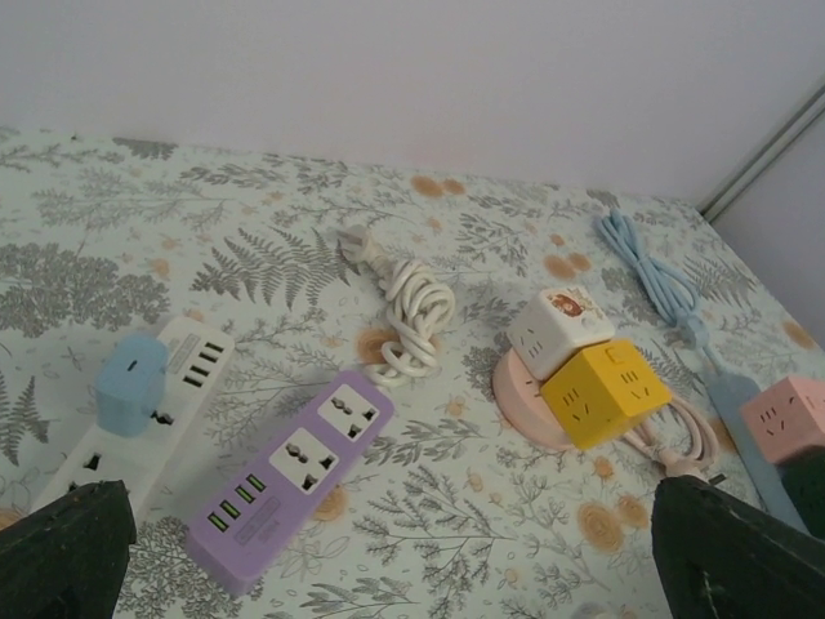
Q: Panning which way, right or left, would carry the light-blue adapter at (130, 383) out of view before it ever reaches the centre?
A: right
Q: To guard the purple power strip at (293, 471) against a sideways collision with the light-blue adapter at (130, 383), on which side of the purple power strip at (293, 471) should a bumper go, right or left?
A: left
